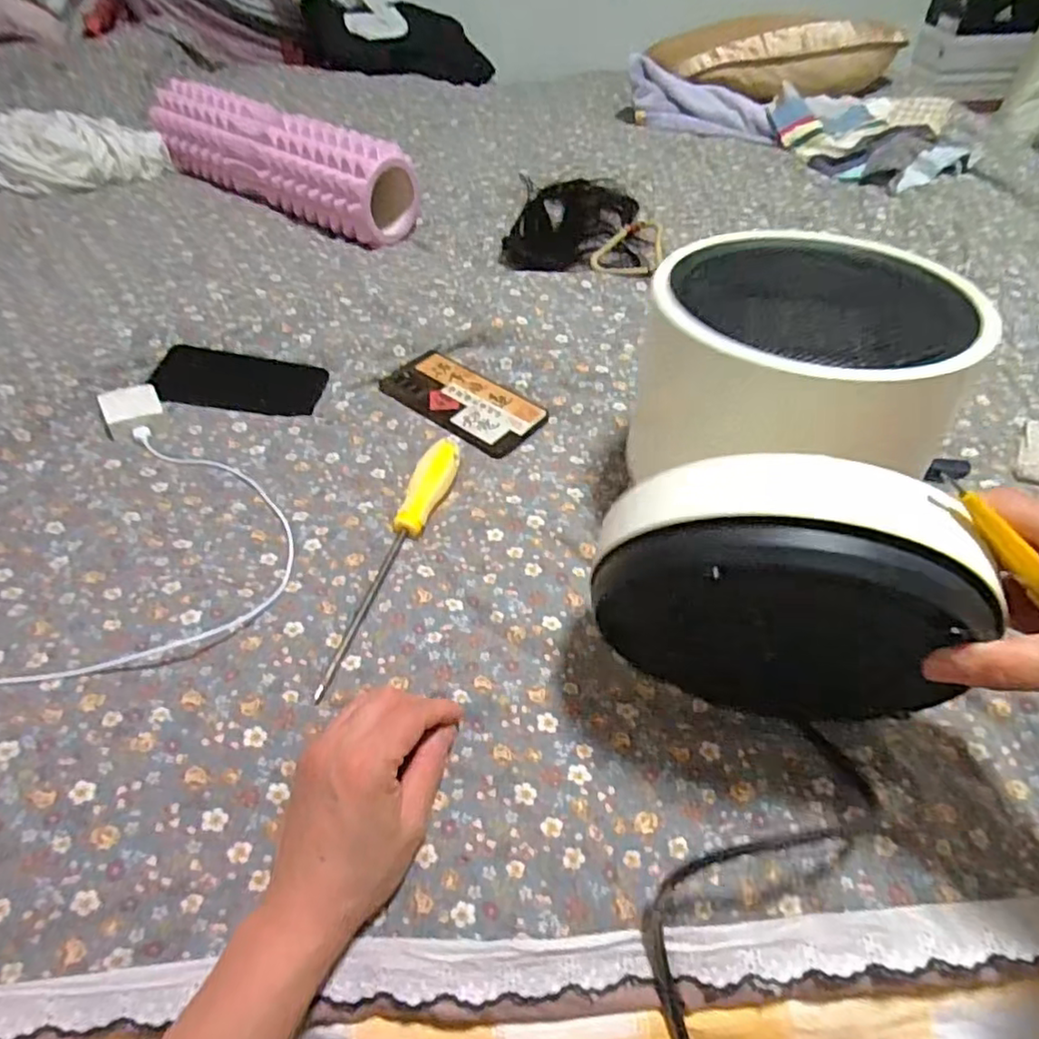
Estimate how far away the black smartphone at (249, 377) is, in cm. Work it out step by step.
Opposite edges: (152, 371), (322, 393)
Real span across the line of sight ≈ 16.7 cm
Span in the image = √((322 - 152)² + (393 - 371)²) = 171 px
Focal length ≈ 630 px
Distance = focal length · real span / span in the image = 630 · 16.7 / 171 = 61.5 cm
